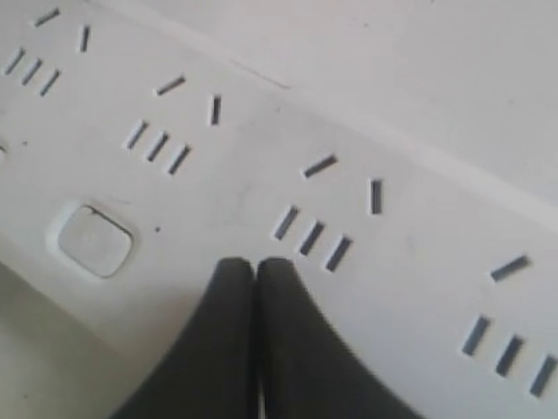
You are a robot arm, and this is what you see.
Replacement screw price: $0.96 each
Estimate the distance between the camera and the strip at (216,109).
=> 139 millimetres.
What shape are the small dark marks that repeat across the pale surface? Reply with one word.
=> Rectangular
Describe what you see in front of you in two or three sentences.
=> A white surface runs diagonally across the view, with repeating groups of short, dark rectangular slots or marks. A pale patch with rounded corners sits on it towards the left, and the dark tips of my gripper show at the bottom. The image is rather blurry, and a dull greenish-grey area fills the lower left corner.
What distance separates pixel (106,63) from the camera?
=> 145 millimetres.
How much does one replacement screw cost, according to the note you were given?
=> $0.96 each
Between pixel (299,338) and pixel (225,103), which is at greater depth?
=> Pixel (225,103).
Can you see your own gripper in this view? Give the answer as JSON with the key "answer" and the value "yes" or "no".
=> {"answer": "yes"}
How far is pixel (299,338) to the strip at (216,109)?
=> 61 millimetres.
